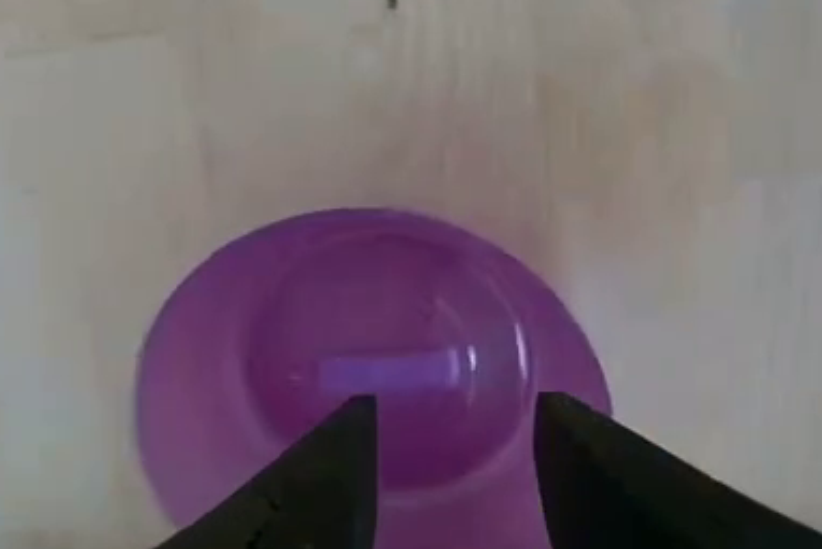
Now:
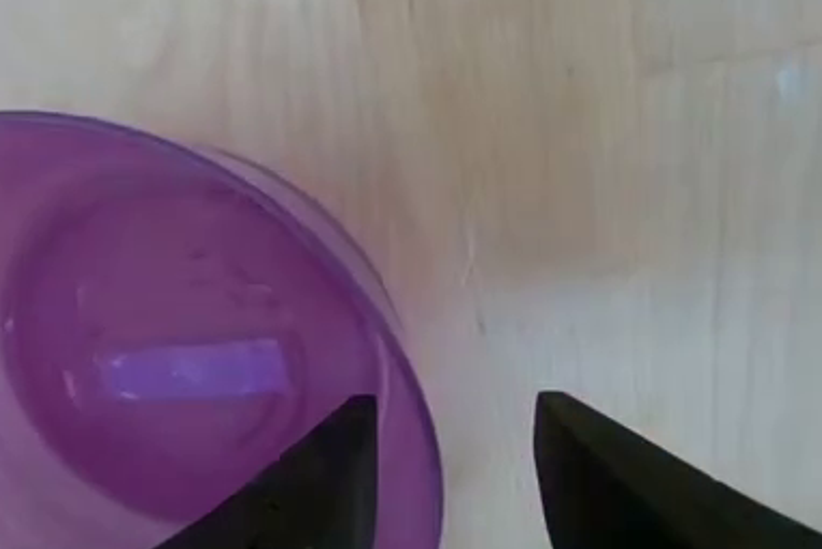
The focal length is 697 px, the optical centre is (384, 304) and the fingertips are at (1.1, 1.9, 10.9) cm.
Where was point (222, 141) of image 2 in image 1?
[434, 206]
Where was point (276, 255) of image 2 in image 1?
[460, 285]
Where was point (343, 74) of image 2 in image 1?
[527, 166]
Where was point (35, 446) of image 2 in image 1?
[260, 436]
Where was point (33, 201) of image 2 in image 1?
[275, 274]
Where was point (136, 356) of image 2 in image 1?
[339, 365]
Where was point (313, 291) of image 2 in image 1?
[486, 312]
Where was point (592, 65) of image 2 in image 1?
[700, 172]
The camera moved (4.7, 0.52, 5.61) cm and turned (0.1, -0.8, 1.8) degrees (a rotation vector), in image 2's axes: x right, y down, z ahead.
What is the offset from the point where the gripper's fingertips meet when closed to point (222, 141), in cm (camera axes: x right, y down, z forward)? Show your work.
In image 1: (434, 206)
Lens distortion: small
Without the rotation = (434, 206) rotated by (-0.1, 0.8, -1.8) degrees = (441, 205)
Shift in x = 441 - 222 = 219 px
Pixels from centre = 441 - 384 = 57 px
Depth = (focal length × move right - pixels from centre × move ahead) / shift = (697 × 4.7 - 57 × 5.61) / 219 = (3275.9 - 319.77) / 219 = 2956.13 / 219 = 13.5 cm
Right of the camera = (x - centre x) × depth / focal length = (222 - 384) × 13.5 / 697 = -3.1 cm
Down from the camera = (y - centre y) × depth / focal length = (141 - 304) × 13.5 / 697 = -3.2 cm
Offset = (right, down, depth) - fingertips = (-3.1, -3.2, 13.5) - (1.1, 1.9, 10.9) = (-4.2, -5.1, 2.6) cm
Between the fingers? no
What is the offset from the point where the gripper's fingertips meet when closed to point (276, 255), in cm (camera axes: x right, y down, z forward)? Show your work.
In image 1: (460, 285)
Lens distortion: small
Without the rotation = (460, 285) rotated by (-0.1, 0.8, -1.8) degrees = (469, 284)
Shift in x = 469 - 276 = 193 px
Pixels from centre = 469 - 384 = 85 px
Depth = (focal length × move right - pixels from centre × move ahead) / shift = (697 × 4.7 - 85 × 5.61) / 193 = (3275.9 - 476.85) / 193 = 2799.05 / 193 = 14.5 cm
Right of the camera = (x - centre x) × depth / focal length = (276 - 384) × 14.5 / 697 = -2.2 cm
Down from the camera = (y - centre y) × depth / focal length = (255 - 304) × 14.5 / 697 = -1.0 cm
Offset = (right, down, depth) - fingertips = (-2.2, -1.0, 14.5) - (1.1, 1.9, 10.9) = (-3.3, -2.9, 3.6) cm
Between the fingers? no
